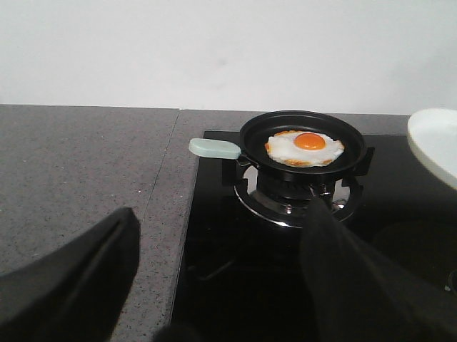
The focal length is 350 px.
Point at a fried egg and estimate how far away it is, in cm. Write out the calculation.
Location: (304, 147)
Edge pixels: (265, 148), (343, 148)
Apparent size = 343 − 265 = 78 px
True size ≈ 10.4 cm
Depth = focal length × true size / apparent size = 350 × 10.4 / 78 = 46.7 cm
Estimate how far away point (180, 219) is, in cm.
46.2
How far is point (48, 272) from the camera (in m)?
0.08
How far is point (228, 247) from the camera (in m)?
0.42
